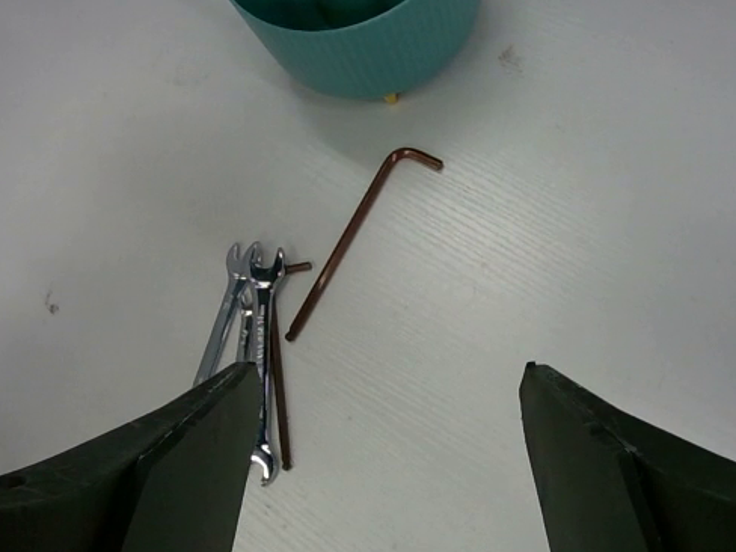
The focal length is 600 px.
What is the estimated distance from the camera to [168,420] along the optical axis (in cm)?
10.2

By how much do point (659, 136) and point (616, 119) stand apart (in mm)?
27

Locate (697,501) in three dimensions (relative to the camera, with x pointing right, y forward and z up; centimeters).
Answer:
(3.5, 6.2, -2.4)

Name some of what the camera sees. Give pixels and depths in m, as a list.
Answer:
- hex key (347,243): 0.377 m

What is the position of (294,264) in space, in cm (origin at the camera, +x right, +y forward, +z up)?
(-4.7, 38.5, 0.7)

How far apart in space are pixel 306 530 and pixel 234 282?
160 millimetres

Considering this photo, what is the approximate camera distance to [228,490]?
122 mm

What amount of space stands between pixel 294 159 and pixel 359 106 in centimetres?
5.6

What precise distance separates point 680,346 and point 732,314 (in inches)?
1.26

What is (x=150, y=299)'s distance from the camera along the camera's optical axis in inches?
16.02

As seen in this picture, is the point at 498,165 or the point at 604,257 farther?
the point at 498,165

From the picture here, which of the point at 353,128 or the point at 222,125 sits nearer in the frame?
the point at 353,128

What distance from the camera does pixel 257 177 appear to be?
406 mm

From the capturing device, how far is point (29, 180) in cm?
45.7

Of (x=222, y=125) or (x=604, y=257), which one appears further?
(x=222, y=125)

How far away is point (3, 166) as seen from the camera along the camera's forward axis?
1.529ft

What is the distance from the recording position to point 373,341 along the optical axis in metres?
0.361

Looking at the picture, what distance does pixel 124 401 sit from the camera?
0.395m
